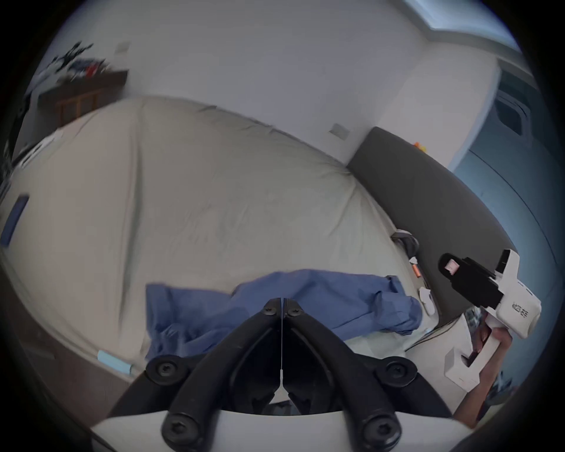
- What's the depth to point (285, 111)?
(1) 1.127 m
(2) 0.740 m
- 1
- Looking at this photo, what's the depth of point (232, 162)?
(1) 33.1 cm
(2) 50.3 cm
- 2
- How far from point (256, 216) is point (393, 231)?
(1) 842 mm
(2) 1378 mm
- 1
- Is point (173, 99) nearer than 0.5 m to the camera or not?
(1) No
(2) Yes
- 1
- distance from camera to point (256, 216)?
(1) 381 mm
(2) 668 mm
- 1
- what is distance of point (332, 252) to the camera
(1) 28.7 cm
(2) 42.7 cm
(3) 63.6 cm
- 2
